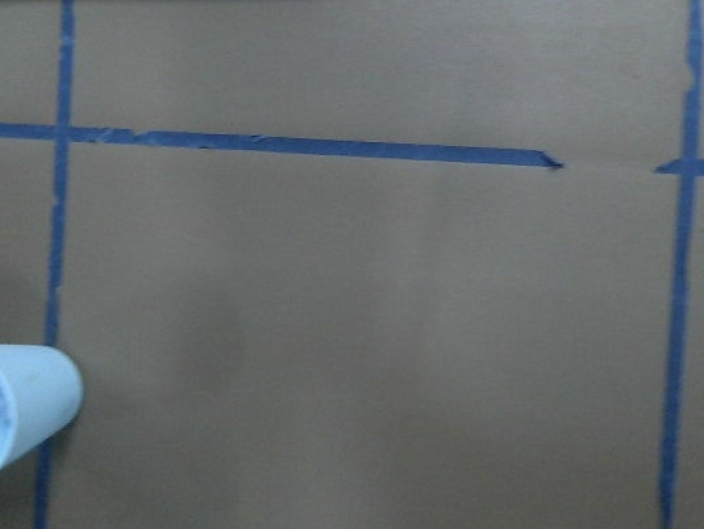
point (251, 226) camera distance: 0.390 m
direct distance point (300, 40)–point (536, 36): 0.145 m
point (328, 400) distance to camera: 0.383 m
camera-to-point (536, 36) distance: 0.371 m
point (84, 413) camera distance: 0.402 m
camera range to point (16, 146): 0.411 m
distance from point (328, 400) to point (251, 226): 0.120 m
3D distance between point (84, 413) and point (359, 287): 0.200 m
